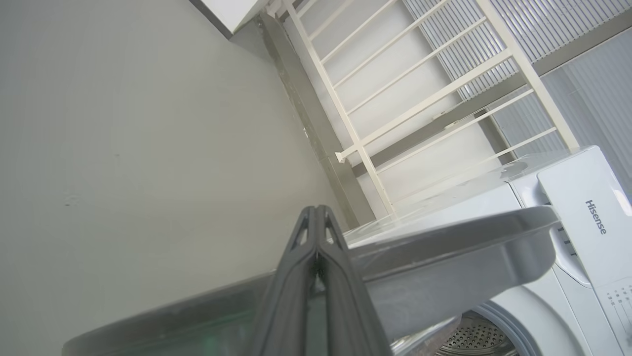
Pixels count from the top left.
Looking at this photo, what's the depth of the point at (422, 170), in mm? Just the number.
1160
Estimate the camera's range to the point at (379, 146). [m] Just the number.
1.22
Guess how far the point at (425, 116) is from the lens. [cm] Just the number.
112
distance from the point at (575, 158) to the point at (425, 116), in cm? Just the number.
89
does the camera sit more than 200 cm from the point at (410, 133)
No
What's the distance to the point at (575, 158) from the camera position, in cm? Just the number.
30
